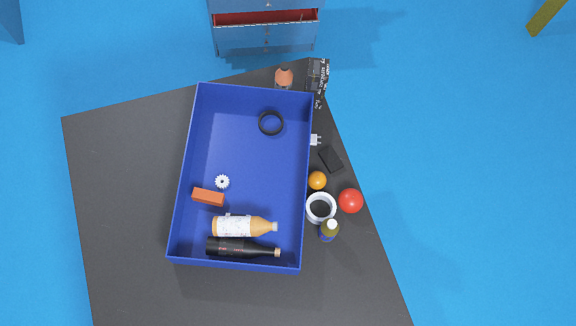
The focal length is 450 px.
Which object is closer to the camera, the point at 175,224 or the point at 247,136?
the point at 175,224

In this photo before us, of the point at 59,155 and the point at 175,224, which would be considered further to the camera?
the point at 59,155

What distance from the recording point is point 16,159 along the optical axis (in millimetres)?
2458

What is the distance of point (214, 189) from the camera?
5.002 feet

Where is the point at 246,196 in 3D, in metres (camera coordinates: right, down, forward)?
(-0.141, 0.114, 1.521)

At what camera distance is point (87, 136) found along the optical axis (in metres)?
1.574

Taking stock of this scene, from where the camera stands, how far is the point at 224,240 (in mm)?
1411

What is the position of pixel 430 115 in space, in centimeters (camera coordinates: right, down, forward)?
(84.8, -28.5, 268.5)

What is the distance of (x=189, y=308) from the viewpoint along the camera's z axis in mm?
1387

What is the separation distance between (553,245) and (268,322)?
182.4 centimetres

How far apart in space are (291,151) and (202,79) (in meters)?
1.304

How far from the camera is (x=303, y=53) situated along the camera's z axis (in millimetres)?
2798

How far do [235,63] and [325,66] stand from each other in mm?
1379

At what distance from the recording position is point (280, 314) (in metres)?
1.393

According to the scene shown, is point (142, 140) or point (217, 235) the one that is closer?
point (217, 235)

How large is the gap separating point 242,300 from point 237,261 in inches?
4.83

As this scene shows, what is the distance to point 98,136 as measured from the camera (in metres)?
1.576

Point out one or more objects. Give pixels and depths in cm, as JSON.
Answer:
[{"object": "bottle", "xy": [242, 226], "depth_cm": 137.1}, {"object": "block", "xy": [208, 197], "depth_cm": 147.1}, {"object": "gear", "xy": [221, 179], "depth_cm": 152.2}]
